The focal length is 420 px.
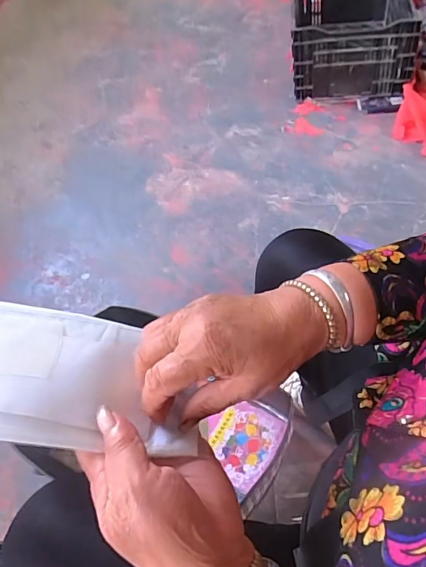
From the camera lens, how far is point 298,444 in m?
0.773

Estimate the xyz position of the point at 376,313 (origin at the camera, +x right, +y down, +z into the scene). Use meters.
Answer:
(0.119, 0.022, 0.287)

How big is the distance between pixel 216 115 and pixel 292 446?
1.245 m

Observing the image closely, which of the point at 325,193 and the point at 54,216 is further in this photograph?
the point at 54,216

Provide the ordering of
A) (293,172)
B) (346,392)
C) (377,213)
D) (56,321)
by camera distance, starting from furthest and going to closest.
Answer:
1. (293,172)
2. (377,213)
3. (346,392)
4. (56,321)

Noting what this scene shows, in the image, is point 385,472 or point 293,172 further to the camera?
point 293,172

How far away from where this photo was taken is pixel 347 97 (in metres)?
1.461

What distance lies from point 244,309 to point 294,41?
1.395 m

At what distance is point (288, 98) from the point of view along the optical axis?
5.131 ft

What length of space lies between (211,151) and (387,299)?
4.131ft

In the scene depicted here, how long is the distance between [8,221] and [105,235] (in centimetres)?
32.5

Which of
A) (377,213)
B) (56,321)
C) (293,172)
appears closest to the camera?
(56,321)

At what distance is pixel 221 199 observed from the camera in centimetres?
130.2

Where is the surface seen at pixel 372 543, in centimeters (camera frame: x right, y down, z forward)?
(8.5, 14.0, 20.5)

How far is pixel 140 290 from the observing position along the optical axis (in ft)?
3.697

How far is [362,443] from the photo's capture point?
28.7 centimetres

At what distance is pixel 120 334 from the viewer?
326mm

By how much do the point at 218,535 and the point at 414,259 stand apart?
23.6 centimetres

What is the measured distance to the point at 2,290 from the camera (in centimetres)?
121.4

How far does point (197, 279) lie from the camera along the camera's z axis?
1113mm

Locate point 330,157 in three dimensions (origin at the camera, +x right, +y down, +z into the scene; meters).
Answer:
(0.379, -0.392, 1.316)

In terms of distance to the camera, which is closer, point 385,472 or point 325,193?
point 385,472

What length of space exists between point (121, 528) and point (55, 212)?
1316 millimetres
